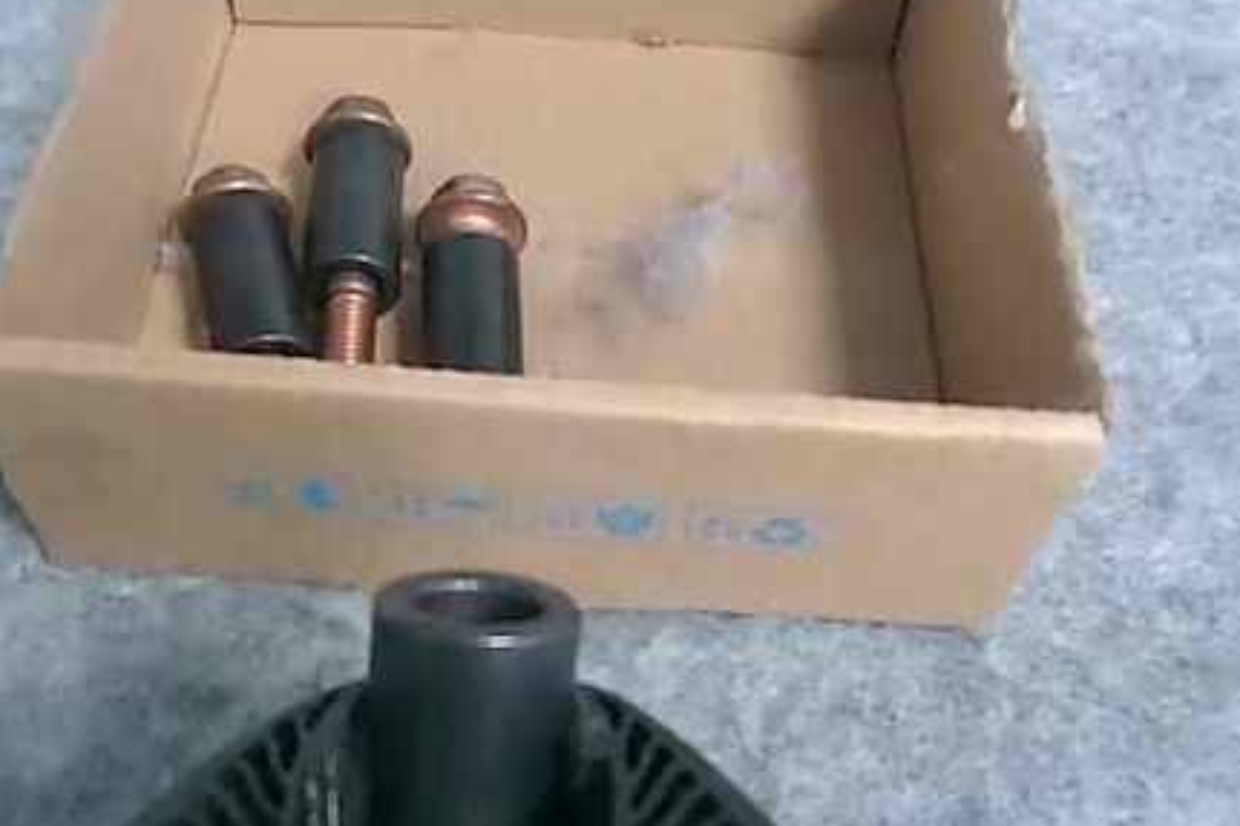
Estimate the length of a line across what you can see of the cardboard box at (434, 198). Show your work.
Physical size ≈ 15.3 cm
Endpoints: (31, 176), (1068, 235)
Apparent size = √((1068 - 31)² + (235 - 176)²) = 1039 px
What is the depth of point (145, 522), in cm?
19.5
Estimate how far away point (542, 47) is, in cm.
28.9
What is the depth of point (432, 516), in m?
0.188
